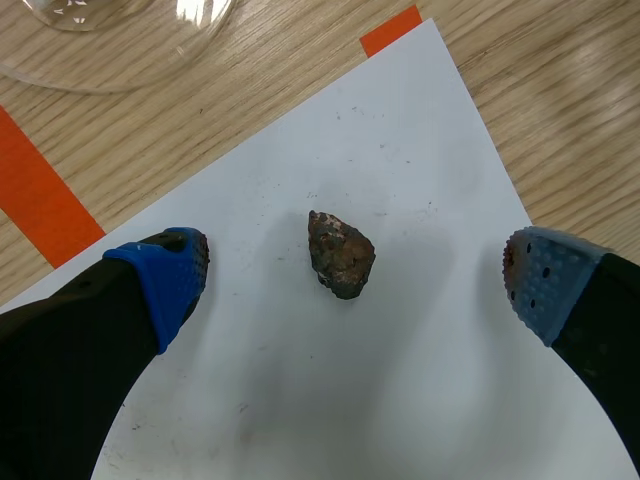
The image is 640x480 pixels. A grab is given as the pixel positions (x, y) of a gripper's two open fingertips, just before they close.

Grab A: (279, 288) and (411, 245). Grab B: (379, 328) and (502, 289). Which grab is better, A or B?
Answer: A

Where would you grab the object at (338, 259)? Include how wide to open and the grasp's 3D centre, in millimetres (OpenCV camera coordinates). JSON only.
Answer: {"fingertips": [[280, 276], [403, 234]], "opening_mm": 42, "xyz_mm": [6, 3, 126]}

